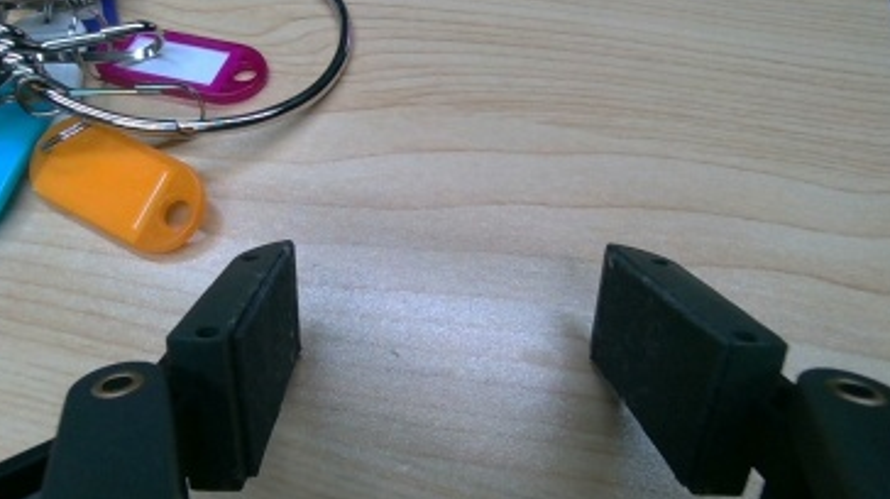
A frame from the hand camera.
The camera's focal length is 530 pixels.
Prompt: How broad is the orange tag?
Response: ~0.9 in

Prompt: What's the distance to the orange tag from the camera position?
Response: ~4.7 in

